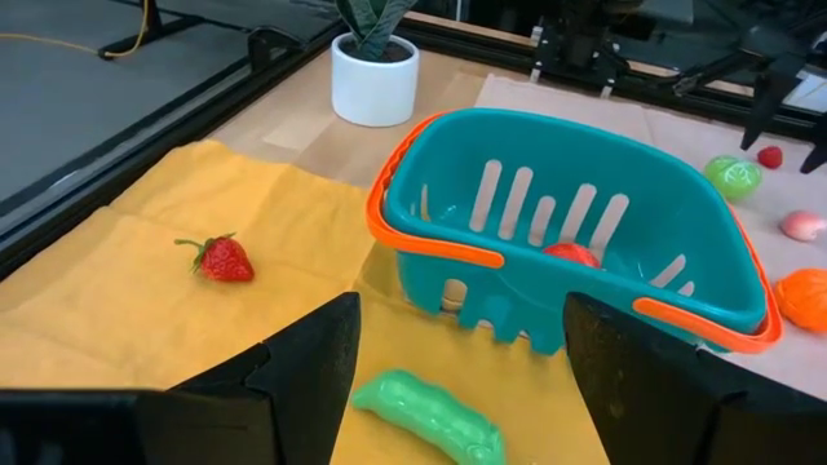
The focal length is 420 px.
### would the teal basket be more than 40 cm across
Reply YES or NO.
NO

### In the actual world, the teal basket at (504, 182) is how far from the green pea pod at (408, 402)?
about 19.9 cm

### The small strawberry at (222, 262) is how far from the camera?
about 28.0 cm

